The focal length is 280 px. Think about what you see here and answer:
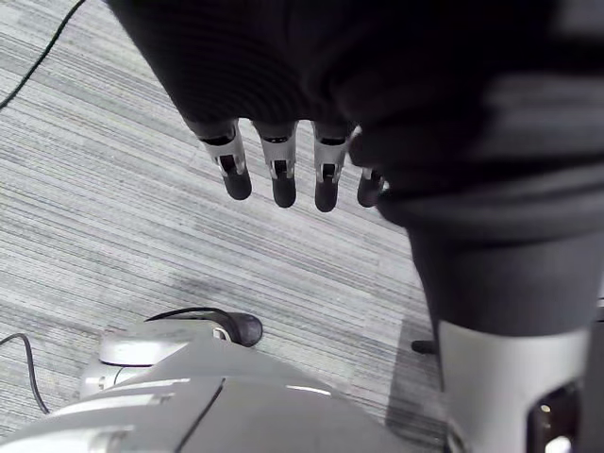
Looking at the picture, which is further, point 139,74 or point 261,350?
point 139,74

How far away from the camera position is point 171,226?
0.556 meters

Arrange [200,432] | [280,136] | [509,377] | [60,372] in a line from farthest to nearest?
[60,372] > [280,136] > [200,432] > [509,377]

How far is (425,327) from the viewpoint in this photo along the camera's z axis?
0.655 meters

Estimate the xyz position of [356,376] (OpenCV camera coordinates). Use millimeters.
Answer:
(92, 284, 584)

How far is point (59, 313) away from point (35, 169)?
271 millimetres

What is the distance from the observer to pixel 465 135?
3.7 centimetres

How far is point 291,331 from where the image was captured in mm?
570

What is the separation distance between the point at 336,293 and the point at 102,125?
59.2 centimetres

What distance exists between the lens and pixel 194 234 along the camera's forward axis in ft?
1.854

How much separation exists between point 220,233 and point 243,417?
0.532m

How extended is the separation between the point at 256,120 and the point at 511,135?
7.3 centimetres

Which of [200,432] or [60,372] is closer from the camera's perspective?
[200,432]

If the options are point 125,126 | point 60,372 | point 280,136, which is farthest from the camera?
point 125,126

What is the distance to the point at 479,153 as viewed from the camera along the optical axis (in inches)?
1.43

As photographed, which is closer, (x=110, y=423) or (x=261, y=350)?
(x=110, y=423)

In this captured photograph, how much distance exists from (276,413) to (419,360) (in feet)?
2.111

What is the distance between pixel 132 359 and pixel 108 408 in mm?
145

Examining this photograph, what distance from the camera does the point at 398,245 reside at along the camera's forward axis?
690 millimetres

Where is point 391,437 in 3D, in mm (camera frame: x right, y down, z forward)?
(23, 58, 82)

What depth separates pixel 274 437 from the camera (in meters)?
0.069

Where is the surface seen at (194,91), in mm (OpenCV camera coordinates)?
(-30, -37, 72)

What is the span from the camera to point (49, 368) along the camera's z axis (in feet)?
1.448
